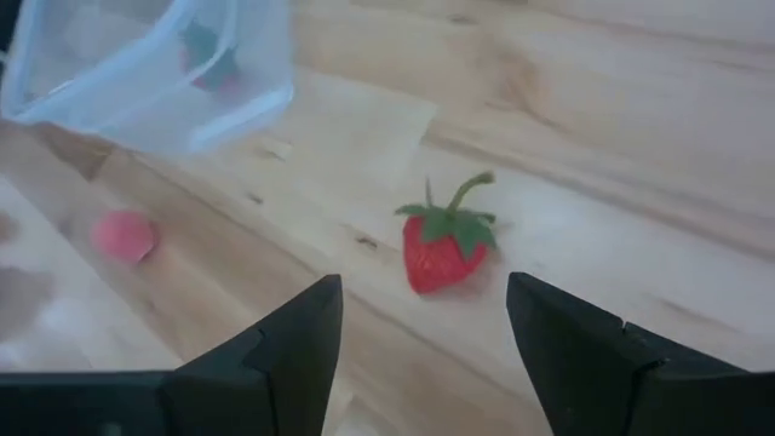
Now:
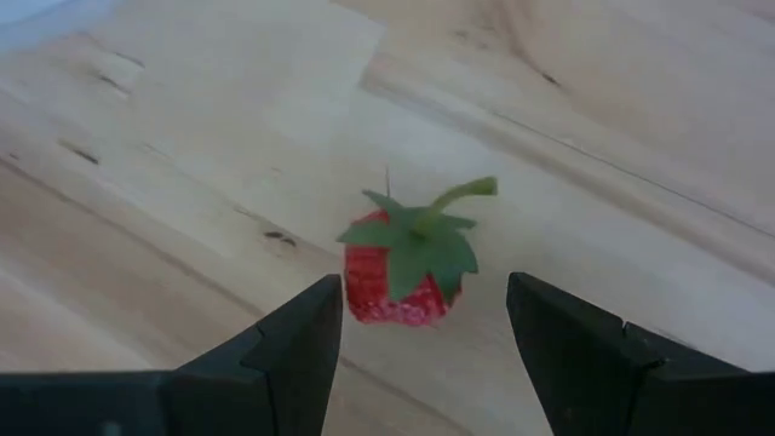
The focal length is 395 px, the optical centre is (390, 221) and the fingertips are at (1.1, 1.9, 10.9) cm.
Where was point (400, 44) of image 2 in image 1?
[446, 113]
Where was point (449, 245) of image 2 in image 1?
[471, 223]
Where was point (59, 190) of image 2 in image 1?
[238, 221]
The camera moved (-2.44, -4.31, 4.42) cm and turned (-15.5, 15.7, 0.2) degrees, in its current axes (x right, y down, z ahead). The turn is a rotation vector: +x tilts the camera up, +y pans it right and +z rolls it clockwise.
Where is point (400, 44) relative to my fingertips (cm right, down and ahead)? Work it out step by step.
Same point in image 1: (446, 113)
Lens distortion: small
With the camera's turn undone = (446, 113) rotated by (15.5, -15.7, -0.2) degrees = (336, -15)
Shift in x = 336 - 400 = -64 px
Pixels from centre = 336 - 390 = -54 px
Depth = (focal length × move right - pixels from centre × move ahead) / shift = (395 × (-2.44) - (-54) × 4.42) / (-64) = (-963.8 - (-238.68)) / (-64) = -725.12 / (-64) = 11.3 cm
Right of the camera = (x - centre x) × depth / focal length = (400 - 390) × 11.3 / 395 = 0.3 cm
Down from the camera = (y - centre y) × depth / focal length = (44 - 221) × 11.3 / 395 = -5.1 cm
Offset = (right, down, depth) - fingertips = (0.3, -5.1, 11.3) - (1.1, 1.9, 10.9) = (-0.8, -7.0, 0.4) cm
Between the fingers? no
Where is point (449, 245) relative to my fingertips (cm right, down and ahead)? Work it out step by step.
Same point in image 1: (471, 223)
Lens distortion: small
With the camera's turn undone = (471, 223) rotated by (15.5, -15.7, -0.2) degrees = (362, 114)
Shift in y = 114 - 245 = -131 px
Pixels from centre = 114 - 221 = -107 px
Depth = (focal length × move down - pixels from centre × move ahead) / shift = (395 × (-4.31) - (-107) × 4.42) / (-131) = (-1702.45 - (-472.94)) / (-131) = -1229.51 / (-131) = 9.4 cm
Right of the camera = (x - centre x) × depth / focal length = (449 - 390) × 9.4 / 395 = 1.4 cm
Down from the camera = (y - centre y) × depth / focal length = (245 - 221) × 9.4 / 395 = 0.6 cm
Offset = (right, down, depth) - fingertips = (1.4, 0.6, 9.4) - (1.1, 1.9, 10.9) = (0.3, -1.3, -1.5) cm
Between the fingers? maybe
